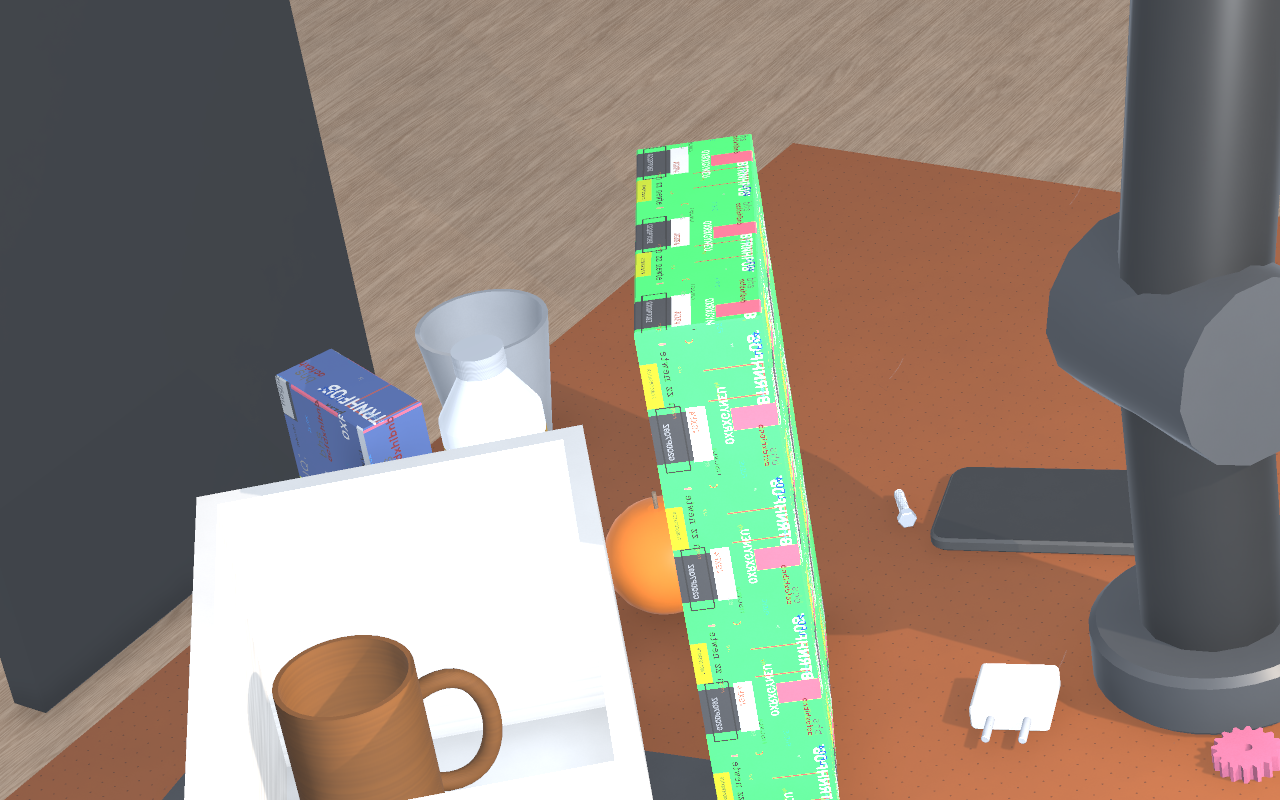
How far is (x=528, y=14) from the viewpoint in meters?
4.818

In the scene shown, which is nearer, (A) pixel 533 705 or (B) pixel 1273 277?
(B) pixel 1273 277

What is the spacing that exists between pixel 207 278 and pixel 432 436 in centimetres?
41.3

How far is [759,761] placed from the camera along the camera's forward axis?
154.8 centimetres

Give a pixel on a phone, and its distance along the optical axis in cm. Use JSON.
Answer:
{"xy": [1035, 511], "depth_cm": 177.2}

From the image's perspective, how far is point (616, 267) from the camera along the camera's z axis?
405.3 centimetres

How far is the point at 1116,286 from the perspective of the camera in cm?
151.7

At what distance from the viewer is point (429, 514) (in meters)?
1.611

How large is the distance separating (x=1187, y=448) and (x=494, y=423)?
1.370 feet

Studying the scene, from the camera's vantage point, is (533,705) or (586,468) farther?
(533,705)

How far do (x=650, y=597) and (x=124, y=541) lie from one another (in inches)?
70.35

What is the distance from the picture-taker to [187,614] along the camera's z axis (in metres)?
3.498

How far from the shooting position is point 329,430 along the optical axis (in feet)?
5.380

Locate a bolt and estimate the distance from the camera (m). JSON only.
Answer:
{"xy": [904, 510], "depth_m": 1.792}

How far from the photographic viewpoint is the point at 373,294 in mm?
4095

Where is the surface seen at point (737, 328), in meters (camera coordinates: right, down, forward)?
(0.044, -0.032, 1.426)

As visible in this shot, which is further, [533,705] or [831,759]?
[533,705]

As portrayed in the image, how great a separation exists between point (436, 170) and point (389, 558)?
2.801 meters

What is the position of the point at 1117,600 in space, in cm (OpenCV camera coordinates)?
(24.8, 10.4, 163.8)
